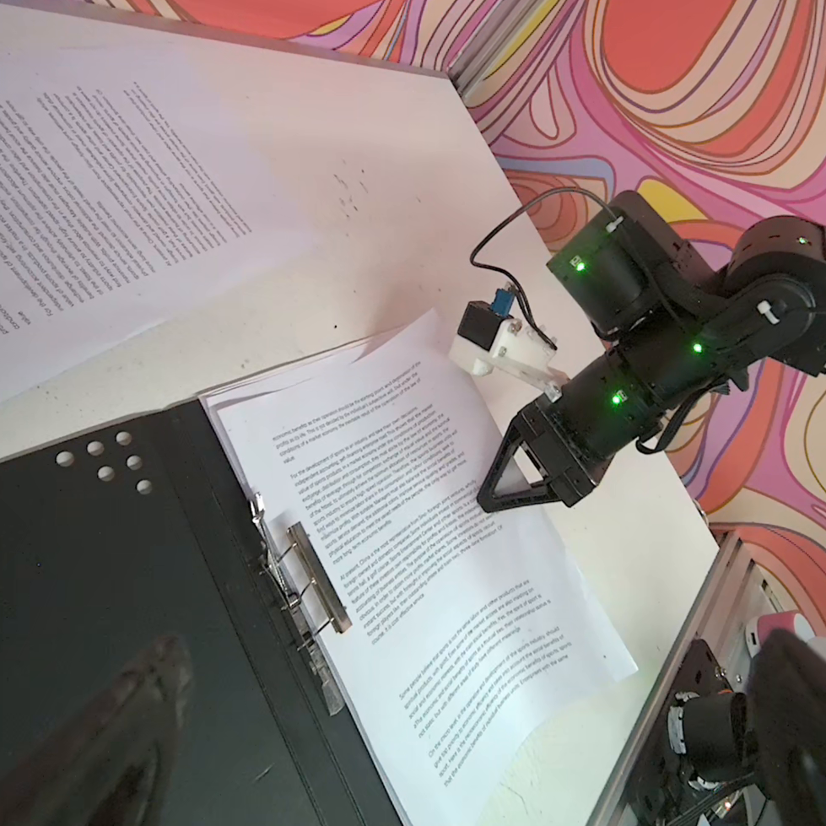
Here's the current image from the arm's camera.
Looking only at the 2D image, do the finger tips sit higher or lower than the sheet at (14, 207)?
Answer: Lower
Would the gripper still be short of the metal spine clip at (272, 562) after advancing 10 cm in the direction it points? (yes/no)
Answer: Yes
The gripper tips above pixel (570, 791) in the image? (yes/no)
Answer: Yes
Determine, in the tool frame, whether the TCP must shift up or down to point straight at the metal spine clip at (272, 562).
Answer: Down
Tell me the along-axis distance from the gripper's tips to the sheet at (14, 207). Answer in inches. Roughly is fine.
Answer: Approx. 12 in
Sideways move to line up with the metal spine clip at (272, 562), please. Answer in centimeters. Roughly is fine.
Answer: Left: 12 cm
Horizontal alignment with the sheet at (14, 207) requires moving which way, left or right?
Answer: Left
